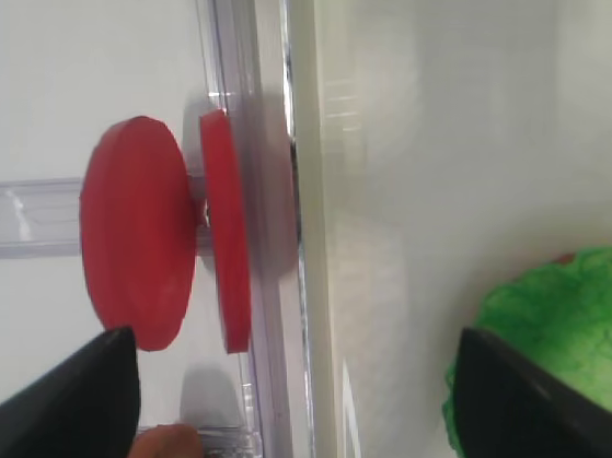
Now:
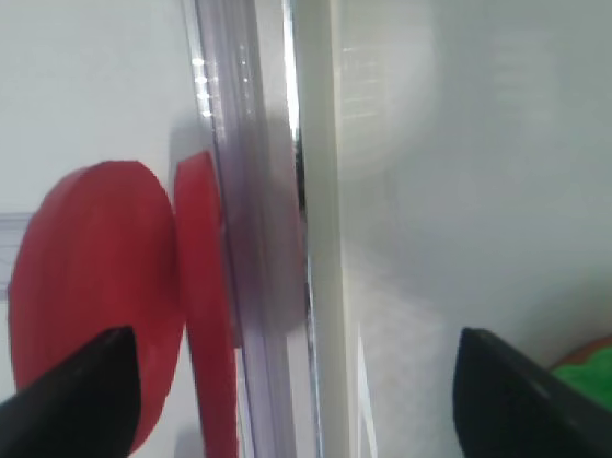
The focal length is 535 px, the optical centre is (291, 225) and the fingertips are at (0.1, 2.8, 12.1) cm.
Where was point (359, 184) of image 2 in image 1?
[340, 156]
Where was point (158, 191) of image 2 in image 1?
[176, 151]
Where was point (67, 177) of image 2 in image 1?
[114, 127]
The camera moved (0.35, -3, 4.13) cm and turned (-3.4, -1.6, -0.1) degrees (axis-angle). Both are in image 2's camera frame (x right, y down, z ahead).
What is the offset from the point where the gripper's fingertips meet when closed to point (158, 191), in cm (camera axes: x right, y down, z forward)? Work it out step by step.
In image 1: (176, 151)
Lens distortion: small
Without the rotation = (176, 151) rotated by (3.4, 1.6, 0.1) degrees = (191, 119)
Shift in y = 119 - 191 = -72 px
Pixels from centre = 119 - 225 = -106 px
Depth = (focal length * move down - pixels from centre * move ahead) / shift = (535 * (-3) - (-106) * 4.13) / (-72) = (-1605 - (-437.78)) / (-72) = -1167.22 / (-72) = 16.2 cm
Right of the camera = (x - centre x) * depth / focal length = (158 - 291) * 16.2 / 535 = -4.0 cm
Down from the camera = (y - centre y) * depth / focal length = (191 - 225) * 16.2 / 535 = -1.0 cm
From the fingertips = (right, down, depth) - fingertips = (-4.0, -1.0, 16.2) - (0.1, 2.8, 12.1) = (-4.1, -3.8, 4.1) cm
Is that point where the fingertips would close? no
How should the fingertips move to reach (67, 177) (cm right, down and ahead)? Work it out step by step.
In image 1: (114, 127)
Lens distortion: small
Without the rotation = (114, 127) rotated by (3.4, 1.6, 0.1) degrees = (128, 95)
Shift in y = 95 - 177 = -82 px
Pixels from centre = 95 - 225 = -130 px
Depth = (focal length * move down - pixels from centre * move ahead) / shift = (535 * (-3) - (-130) * 4.13) / (-82) = (-1605 - (-536.9)) / (-82) = -1068.1 / (-82) = 13.0 cm
Right of the camera = (x - centre x) * depth / focal length = (67 - 291) * 13.0 / 535 = -5.4 cm
Down from the camera = (y - centre y) * depth / focal length = (177 - 225) * 13.0 / 535 = -1.2 cm
From the fingertips = (right, down, depth) - fingertips = (-5.4, -1.2, 13.0) - (0.1, 2.8, 12.1) = (-5.5, -4.0, 0.9) cm
Is that point where the fingertips would close? no
